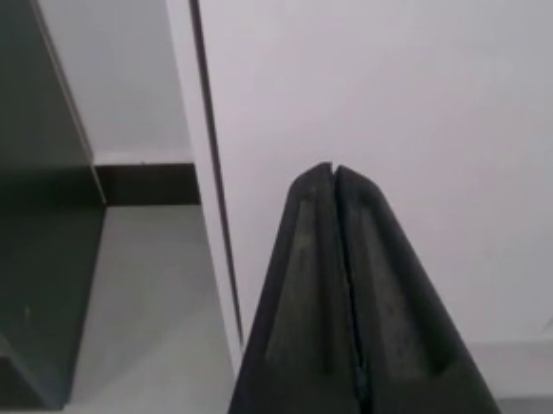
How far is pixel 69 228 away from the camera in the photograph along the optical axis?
1.777 feet

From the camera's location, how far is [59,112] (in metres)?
0.52

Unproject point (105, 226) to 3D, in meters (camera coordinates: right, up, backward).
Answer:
(-0.173, -0.020, -0.639)

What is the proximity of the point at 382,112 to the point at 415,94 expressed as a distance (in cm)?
1.6

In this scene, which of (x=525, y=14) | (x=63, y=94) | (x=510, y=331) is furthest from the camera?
(x=63, y=94)

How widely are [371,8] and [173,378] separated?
417mm

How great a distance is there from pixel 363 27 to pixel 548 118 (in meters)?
0.10

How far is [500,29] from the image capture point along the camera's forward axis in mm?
234

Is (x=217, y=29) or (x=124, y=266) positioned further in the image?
(x=124, y=266)

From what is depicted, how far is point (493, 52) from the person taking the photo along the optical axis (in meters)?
0.24

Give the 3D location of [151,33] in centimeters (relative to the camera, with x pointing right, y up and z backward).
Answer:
(-10.0, 13.9, -50.4)

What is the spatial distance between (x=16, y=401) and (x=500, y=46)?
47.5 centimetres

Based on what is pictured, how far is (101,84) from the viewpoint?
541 millimetres

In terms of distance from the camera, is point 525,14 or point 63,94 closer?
point 525,14

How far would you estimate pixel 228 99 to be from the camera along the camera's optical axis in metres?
0.26

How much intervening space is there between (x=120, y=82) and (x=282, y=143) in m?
0.31

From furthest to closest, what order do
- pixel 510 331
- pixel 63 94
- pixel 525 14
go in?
pixel 63 94 > pixel 510 331 > pixel 525 14

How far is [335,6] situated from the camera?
225 millimetres

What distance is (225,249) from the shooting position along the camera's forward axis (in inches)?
13.49

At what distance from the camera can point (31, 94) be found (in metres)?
0.47

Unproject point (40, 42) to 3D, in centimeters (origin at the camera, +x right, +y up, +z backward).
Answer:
(-18.1, 12.7, -48.6)

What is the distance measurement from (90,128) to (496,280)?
1.271 feet
